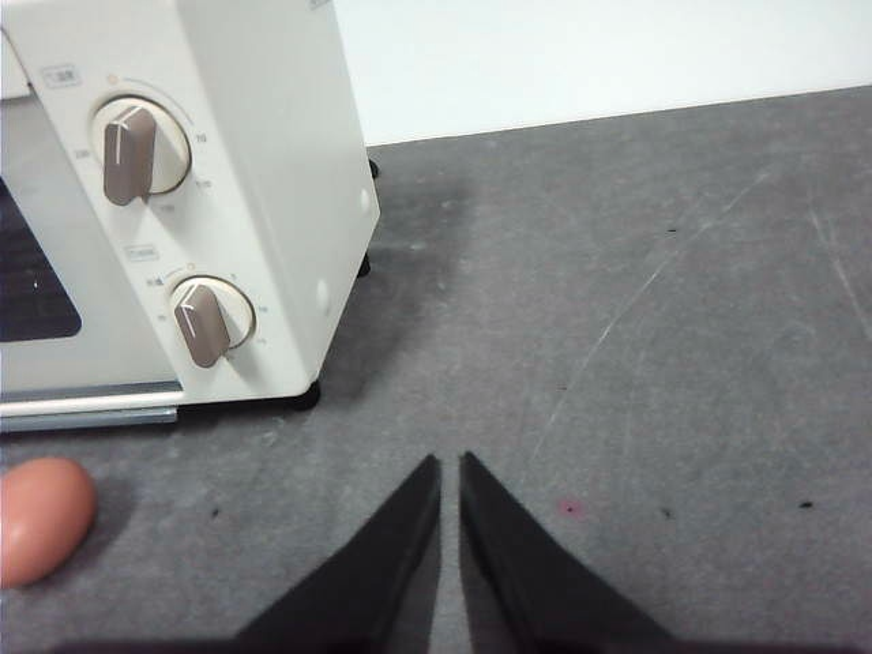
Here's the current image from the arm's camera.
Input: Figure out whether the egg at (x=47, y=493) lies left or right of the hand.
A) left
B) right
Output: A
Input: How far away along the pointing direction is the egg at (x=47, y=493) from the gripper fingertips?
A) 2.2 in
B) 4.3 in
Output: B
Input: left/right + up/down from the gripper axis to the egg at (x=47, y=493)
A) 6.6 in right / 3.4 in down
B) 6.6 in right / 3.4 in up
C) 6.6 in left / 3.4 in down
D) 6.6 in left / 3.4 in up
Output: C
